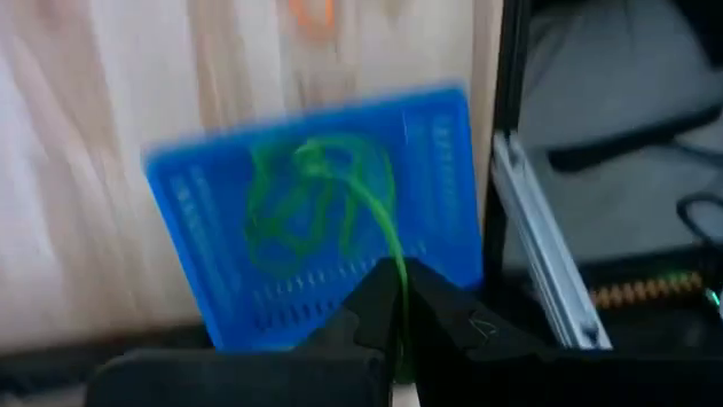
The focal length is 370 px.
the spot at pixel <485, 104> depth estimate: 25.1 centimetres
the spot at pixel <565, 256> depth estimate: 22.2 centimetres
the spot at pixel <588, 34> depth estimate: 25.6 centimetres
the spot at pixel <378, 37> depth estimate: 22.1 centimetres
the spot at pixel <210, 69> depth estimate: 20.3 centimetres
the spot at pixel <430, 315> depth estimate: 7.3 centimetres
